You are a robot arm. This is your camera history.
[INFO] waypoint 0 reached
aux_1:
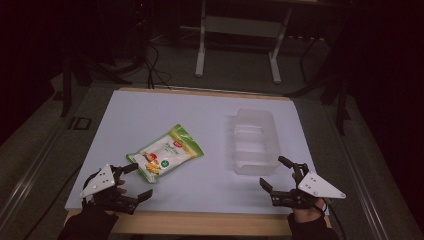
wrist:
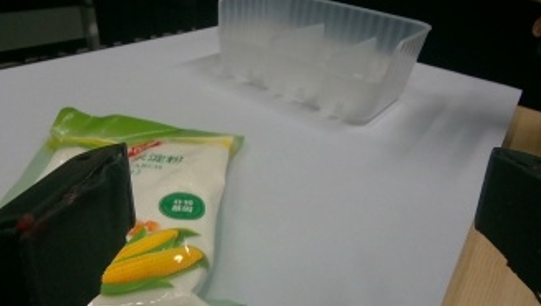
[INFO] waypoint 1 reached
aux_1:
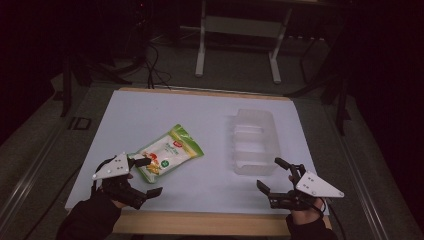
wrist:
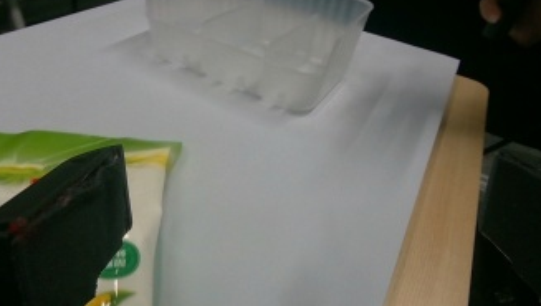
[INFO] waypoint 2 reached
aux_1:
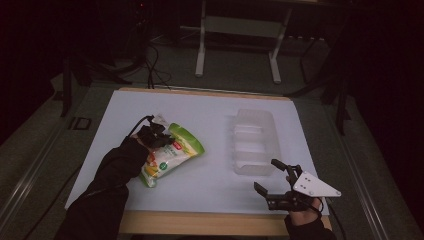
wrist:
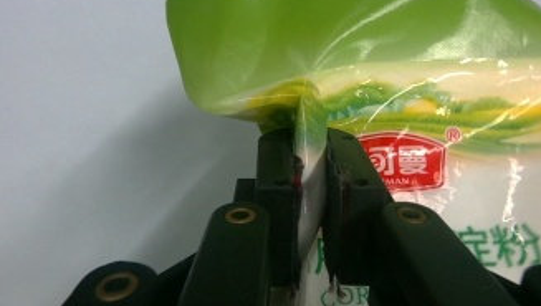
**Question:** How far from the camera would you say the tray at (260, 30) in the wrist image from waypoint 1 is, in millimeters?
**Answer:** roughly 481 millimeters

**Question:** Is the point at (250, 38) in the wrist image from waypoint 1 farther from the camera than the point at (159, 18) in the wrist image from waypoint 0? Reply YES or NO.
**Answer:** NO

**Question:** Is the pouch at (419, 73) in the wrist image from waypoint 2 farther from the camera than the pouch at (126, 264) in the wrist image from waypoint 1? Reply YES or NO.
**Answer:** NO

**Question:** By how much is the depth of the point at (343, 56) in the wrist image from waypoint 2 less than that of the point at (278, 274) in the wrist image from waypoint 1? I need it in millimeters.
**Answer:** 138 millimeters

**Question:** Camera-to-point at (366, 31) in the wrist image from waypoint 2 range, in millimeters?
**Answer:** roughly 95 millimeters

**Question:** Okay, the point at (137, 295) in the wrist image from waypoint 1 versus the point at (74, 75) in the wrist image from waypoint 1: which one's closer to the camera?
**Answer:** the point at (137, 295) in the wrist image from waypoint 1

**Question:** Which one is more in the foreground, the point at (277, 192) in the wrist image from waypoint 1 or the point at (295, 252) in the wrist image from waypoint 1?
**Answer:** the point at (295, 252) in the wrist image from waypoint 1

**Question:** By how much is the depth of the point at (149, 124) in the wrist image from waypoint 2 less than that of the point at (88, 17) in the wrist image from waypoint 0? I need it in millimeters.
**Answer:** 1521 millimeters

